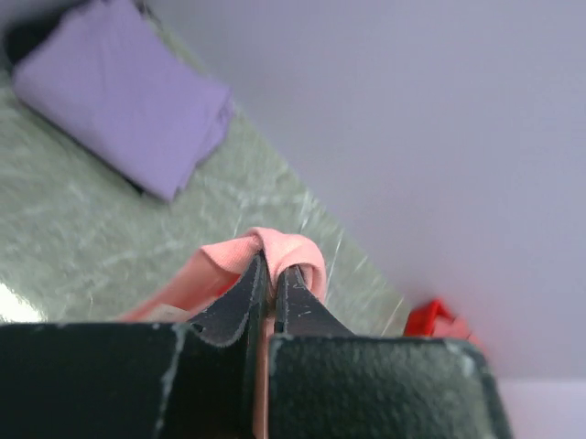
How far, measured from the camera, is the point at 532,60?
472 mm

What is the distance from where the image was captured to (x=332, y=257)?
2.450 feet

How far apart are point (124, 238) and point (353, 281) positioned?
1.551ft

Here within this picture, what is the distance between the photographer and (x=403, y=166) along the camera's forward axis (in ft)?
2.128

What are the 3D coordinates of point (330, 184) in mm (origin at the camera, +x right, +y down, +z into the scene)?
(79, -77, 739)

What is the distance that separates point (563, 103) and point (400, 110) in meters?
0.220

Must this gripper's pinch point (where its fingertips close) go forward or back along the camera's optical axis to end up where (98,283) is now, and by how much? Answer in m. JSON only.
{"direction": "forward", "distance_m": 0.291}

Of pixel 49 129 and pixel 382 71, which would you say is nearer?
pixel 49 129

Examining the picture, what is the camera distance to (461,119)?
55.5 centimetres

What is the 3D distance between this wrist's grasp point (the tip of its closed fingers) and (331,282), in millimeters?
588

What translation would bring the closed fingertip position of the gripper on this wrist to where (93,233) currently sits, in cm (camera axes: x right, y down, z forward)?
(-24.7, -0.3, 30.6)

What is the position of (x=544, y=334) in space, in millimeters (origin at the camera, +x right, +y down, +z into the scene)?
(548, 244, 768)

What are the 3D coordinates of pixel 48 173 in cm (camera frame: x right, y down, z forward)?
(-30.3, -6.1, 44.3)

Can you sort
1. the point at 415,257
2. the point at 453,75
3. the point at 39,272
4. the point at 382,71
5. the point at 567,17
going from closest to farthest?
1. the point at 39,272
2. the point at 567,17
3. the point at 453,75
4. the point at 382,71
5. the point at 415,257

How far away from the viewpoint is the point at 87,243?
44.7cm

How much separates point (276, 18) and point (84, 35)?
11.06 inches

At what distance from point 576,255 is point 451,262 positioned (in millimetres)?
208

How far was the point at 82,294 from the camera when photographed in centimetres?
42.5

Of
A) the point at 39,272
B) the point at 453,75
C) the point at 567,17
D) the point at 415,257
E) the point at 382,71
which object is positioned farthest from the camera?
the point at 415,257

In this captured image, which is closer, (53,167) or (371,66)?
(53,167)

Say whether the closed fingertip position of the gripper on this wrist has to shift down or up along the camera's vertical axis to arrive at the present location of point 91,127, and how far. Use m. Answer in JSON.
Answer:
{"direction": "up", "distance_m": 0.135}

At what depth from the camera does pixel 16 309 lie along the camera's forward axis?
38.0 centimetres

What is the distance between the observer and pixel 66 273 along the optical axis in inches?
16.58

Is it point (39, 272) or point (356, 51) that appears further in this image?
point (356, 51)

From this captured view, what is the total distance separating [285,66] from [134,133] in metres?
0.287

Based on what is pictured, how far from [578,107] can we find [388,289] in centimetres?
50.6

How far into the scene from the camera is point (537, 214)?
602mm
